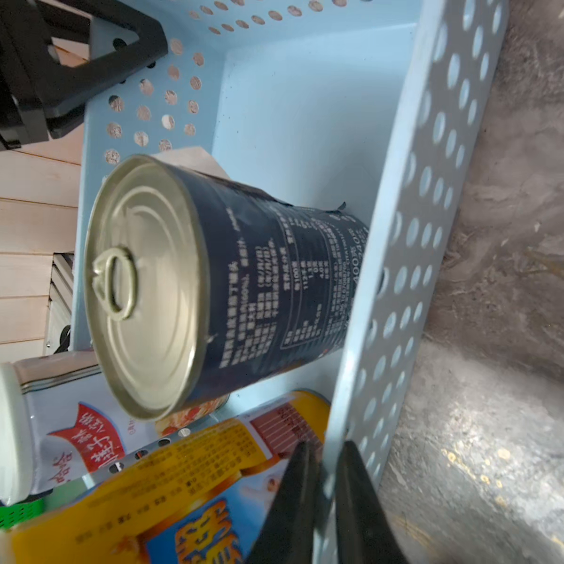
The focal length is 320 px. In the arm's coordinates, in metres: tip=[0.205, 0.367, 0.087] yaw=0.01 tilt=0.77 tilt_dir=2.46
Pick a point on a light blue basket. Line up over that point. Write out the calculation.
Light blue basket: pixel (332, 97)
Spot straight below the gripper: (376, 422)
Error right in the image ~ -0.046 m
Error up in the image ~ 0.141 m
Image right, in the arm's axes = (cos(yaw), sin(yaw)) = (cos(0.01), sin(0.01)) = (1.000, 0.010)
Image up, in the arm's axes = (-sin(yaw), cos(yaw)) = (-0.010, 1.000)
Move = error right * image right + error up * image up = -0.046 * (1.000, 0.010) + 0.141 * (-0.010, 1.000) = (-0.047, 0.141) m
New position = tip + move = (0.205, 0.367) + (-0.047, 0.141) = (0.158, 0.508) m
Distance to move = sqrt((-0.047)**2 + 0.141**2) = 0.149 m
Lined up to begin with (within 0.02 m)? 0.149 >= 0.02, so no
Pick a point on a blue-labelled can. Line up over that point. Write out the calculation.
Blue-labelled can: pixel (222, 273)
Spot straight below the gripper: (376, 422)
Error right in the image ~ -0.009 m
Error up in the image ~ 0.051 m
Image right, in the arm's axes = (cos(yaw), sin(yaw)) = (cos(0.01), sin(0.01)) = (1.000, 0.010)
Image up, in the arm's axes = (-sin(yaw), cos(yaw)) = (-0.010, 1.000)
Move = error right * image right + error up * image up = -0.009 * (1.000, 0.010) + 0.051 * (-0.010, 1.000) = (-0.010, 0.051) m
New position = tip + move = (0.205, 0.367) + (-0.010, 0.051) = (0.195, 0.418) m
Distance to move = sqrt((-0.010)**2 + 0.051**2) = 0.052 m
Lined up to begin with (within 0.02 m)? 0.052 >= 0.02, so no
